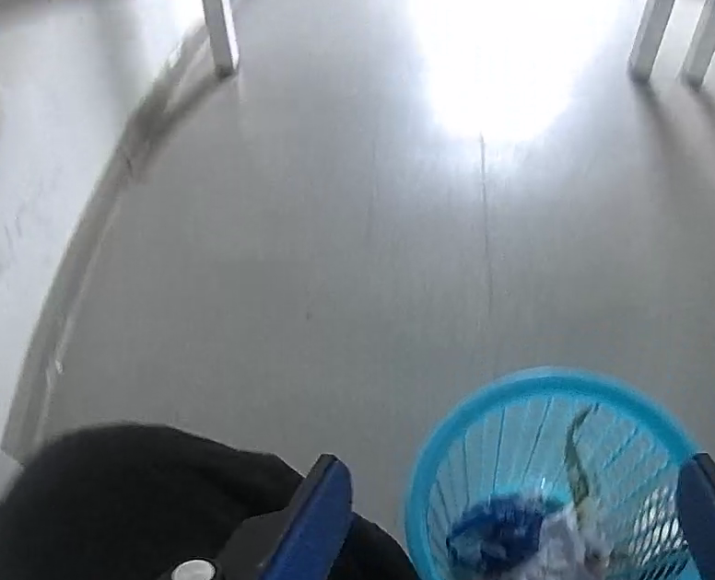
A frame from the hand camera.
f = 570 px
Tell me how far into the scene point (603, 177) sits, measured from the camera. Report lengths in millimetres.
953 mm
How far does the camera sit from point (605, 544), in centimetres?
50.5 cm
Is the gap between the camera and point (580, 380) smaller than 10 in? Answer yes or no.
no
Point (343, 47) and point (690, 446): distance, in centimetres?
117.6 cm
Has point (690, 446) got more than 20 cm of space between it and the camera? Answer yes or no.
yes
